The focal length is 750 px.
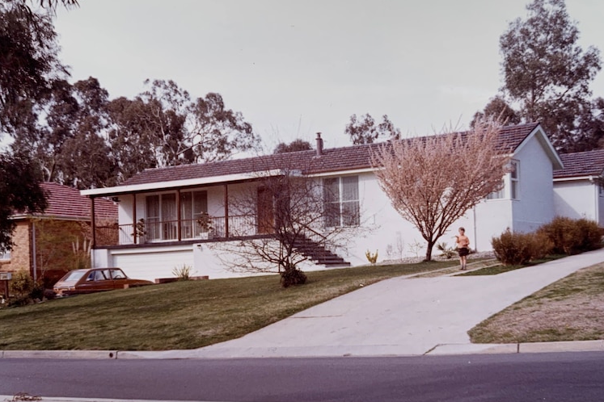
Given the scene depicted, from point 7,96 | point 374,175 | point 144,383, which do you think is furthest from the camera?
point 374,175

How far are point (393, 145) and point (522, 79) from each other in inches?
1095

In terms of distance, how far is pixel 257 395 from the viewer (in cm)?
942

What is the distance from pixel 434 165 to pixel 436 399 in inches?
658

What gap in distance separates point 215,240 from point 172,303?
28.4 feet

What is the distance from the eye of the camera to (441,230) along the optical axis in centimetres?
2521

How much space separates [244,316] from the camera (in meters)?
17.5

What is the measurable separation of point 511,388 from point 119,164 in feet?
154

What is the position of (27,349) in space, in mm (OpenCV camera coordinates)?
(-6250, 3373, 17167)

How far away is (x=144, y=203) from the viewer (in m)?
36.0

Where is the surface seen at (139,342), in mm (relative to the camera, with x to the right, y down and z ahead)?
(-3476, 3036, 16097)

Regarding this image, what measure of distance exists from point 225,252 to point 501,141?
11.3 meters

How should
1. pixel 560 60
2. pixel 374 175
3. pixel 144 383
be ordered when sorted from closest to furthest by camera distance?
pixel 144 383
pixel 374 175
pixel 560 60

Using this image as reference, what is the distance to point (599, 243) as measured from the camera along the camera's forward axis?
77.0 ft

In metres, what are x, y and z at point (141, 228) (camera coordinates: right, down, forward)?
(-7.39, 1.28, 34.48)

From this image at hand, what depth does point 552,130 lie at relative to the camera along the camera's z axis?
52288 millimetres

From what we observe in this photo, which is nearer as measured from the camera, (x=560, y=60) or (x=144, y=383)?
(x=144, y=383)

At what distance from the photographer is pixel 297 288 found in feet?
67.9

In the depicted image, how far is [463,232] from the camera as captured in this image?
21365 millimetres

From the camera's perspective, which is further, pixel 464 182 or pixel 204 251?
pixel 204 251

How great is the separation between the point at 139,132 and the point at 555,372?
4576 centimetres

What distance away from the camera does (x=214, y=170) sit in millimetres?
35872

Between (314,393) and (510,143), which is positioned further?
(510,143)
